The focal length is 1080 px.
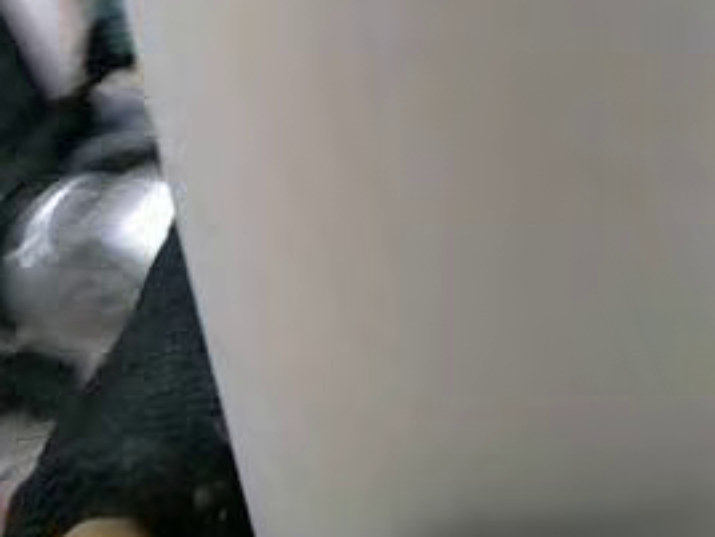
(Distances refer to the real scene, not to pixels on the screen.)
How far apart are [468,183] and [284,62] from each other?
1.1 centimetres

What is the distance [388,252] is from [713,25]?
0.065 ft

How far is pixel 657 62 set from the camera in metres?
0.049

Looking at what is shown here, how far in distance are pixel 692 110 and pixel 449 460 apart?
0.87 inches

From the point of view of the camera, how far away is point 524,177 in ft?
0.173

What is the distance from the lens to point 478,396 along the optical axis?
0.189 ft

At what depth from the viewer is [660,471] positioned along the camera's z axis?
5.8cm

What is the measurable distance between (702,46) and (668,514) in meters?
0.025

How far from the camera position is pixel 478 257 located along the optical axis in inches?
2.17

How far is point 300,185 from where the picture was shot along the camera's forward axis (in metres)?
0.056

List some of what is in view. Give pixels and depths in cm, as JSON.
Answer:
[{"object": "leg tube", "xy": [508, 78], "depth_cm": 5.0}]

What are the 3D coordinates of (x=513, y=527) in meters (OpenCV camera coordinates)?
(0.008, 0.014, 0.058)

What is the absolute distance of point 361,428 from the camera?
58 mm

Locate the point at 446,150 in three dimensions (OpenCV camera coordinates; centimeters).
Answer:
(0.4, -0.6, 5.2)

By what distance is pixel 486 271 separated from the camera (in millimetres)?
55
